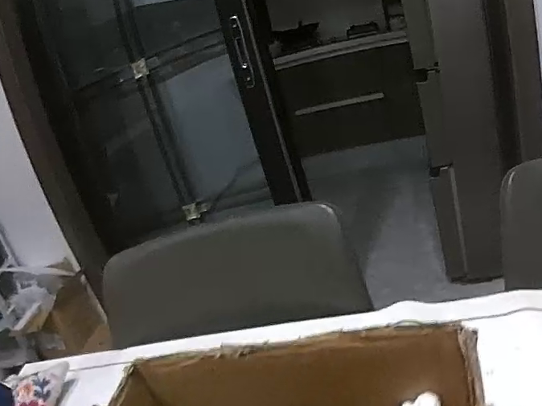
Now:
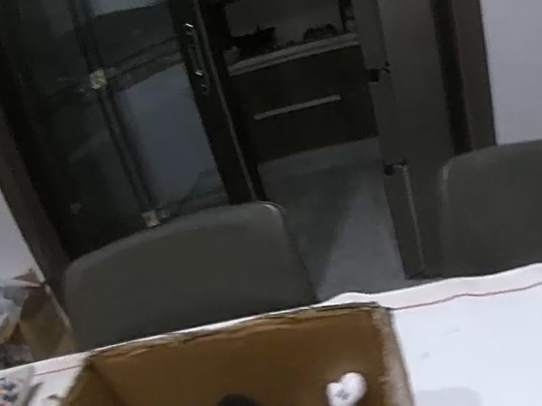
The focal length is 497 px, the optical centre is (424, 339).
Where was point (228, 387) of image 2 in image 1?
[289, 404]
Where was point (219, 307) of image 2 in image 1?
[269, 310]
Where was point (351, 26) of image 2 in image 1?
[395, 24]
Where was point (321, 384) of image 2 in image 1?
[392, 404]
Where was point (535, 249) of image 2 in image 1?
out of view
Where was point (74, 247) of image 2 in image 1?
[110, 237]
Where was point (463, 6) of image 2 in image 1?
[517, 7]
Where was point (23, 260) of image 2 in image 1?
[58, 248]
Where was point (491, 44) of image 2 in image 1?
out of view
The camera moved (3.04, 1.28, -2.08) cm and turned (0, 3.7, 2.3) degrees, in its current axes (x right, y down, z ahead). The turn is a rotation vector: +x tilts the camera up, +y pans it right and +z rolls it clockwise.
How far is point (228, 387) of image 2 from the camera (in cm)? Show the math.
In image 1: (289, 404)
Lens distortion: too large to triangulate
Estimated depth ≈ 33.1 cm
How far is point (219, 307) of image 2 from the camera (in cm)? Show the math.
In image 1: (269, 310)
Lens distortion: too large to triangulate
Estimated depth ≈ 58.2 cm
